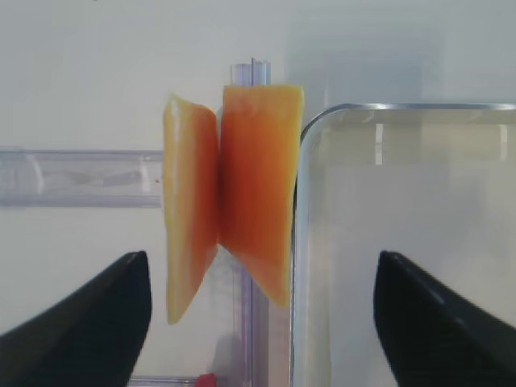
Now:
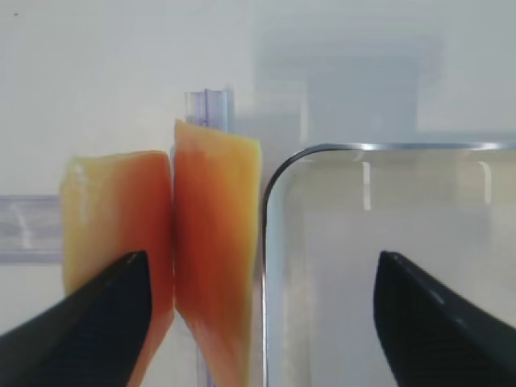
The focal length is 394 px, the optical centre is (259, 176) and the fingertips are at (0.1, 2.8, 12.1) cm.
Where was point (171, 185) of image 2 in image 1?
[218, 141]
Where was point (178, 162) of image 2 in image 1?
[226, 121]
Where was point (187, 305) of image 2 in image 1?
[231, 239]
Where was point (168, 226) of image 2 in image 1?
[216, 174]
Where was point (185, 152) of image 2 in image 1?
[233, 110]
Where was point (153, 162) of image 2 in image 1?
[210, 118]
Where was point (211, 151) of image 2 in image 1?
[260, 104]
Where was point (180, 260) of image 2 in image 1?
[225, 203]
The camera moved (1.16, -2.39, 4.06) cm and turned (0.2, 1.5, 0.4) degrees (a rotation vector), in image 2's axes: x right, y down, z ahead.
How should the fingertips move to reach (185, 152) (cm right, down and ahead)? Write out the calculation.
Same point in image 1: (233, 110)
Lens distortion: small
Without the rotation = (233, 110) rotated by (-0.2, -1.5, -0.4) degrees = (222, 111)
Parallax in y = 111 − 152 = -41 px
Pixels from centre = 111 − 176 = -65 px
Depth = (focal length × move down − pixels from centre × move ahead) ÷ parallax = (394 × (-2.39) − (-65) × 4.06) ÷ (-41) = (-941.66 − (-263.9)) ÷ (-41) = -677.76 ÷ (-41) = 16.5 cm
Right of the camera = (x − centre x) × depth ÷ focal length = (185 − 259) × 16.5 ÷ 394 = -3.1 cm
Down from the camera = (y − centre y) × depth ÷ focal length = (152 − 176) × 16.5 ÷ 394 = -1.0 cm
From the fingertips = (right, down, depth) − fingertips = (-3.1, -1.0, 16.5) − (0.1, 2.8, 12.1) = (-3.2, -3.8, 4.4) cm
Between the fingers? no
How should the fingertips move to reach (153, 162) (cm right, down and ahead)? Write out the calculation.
Same point in image 1: (210, 118)
Lens distortion: small
Without the rotation = (210, 118) rotated by (-0.2, -1.5, -0.4) degrees = (199, 120)
Parallax in x = 199 − 153 = 46 px
Pixels from centre = 199 − 259 = -60 px
Depth = (focal length × move right − pixels from centre × move ahead) ÷ parallax = (394 × 1.16 − (-60) × 4.06) ÷ 46 = (457.04 − (-243.6)) ÷ 46 = 700.64 ÷ 46 = 15.2 cm
Right of the camera = (x − centre x) × depth ÷ focal length = (153 − 259) × 15.2 ÷ 394 = -4.1 cm
Down from the camera = (y − centre y) × depth ÷ focal length = (162 − 176) × 15.2 ÷ 394 = -0.5 cm
From the fingertips = (right, down, depth) − fingertips = (-4.1, -0.5, 15.2) − (0.1, 2.8, 12.1) = (-4.2, -3.3, 3.1) cm
Between the fingers? no
